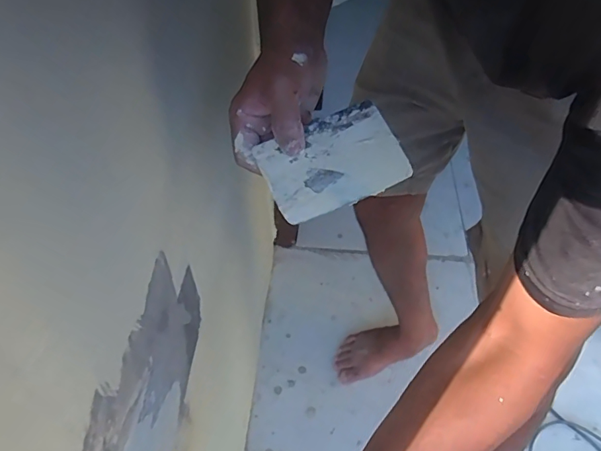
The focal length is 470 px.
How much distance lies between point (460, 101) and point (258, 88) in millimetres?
269

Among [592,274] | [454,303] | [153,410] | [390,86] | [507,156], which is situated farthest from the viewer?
[454,303]

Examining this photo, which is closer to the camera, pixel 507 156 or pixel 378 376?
pixel 507 156

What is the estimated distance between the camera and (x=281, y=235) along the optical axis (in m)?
1.221

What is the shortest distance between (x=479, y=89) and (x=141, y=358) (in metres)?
0.439

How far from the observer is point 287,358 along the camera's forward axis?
3.335 feet

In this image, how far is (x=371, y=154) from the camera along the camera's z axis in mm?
403

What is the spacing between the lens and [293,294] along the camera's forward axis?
1124 millimetres

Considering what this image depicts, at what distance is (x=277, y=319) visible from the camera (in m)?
1.078

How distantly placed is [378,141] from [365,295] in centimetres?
75.3

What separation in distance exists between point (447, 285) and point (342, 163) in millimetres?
849

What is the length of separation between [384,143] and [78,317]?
0.271 meters

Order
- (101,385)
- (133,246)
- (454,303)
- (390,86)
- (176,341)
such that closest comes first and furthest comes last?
(101,385) → (133,246) → (176,341) → (390,86) → (454,303)

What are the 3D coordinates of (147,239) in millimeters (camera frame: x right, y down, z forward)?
(-121, 11, 375)

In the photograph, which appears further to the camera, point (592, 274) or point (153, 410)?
point (153, 410)

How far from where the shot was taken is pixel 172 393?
0.449m

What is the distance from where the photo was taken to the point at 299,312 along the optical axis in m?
1.093

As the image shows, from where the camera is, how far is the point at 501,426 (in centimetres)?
33.3

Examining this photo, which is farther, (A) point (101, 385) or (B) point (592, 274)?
(A) point (101, 385)

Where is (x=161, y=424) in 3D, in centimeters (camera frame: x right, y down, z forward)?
(-12.3, 17.7, 42.0)

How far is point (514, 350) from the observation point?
342 millimetres

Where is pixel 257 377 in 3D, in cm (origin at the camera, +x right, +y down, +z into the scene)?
(-8.9, 31.8, 98.2)

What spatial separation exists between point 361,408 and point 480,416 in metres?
0.642
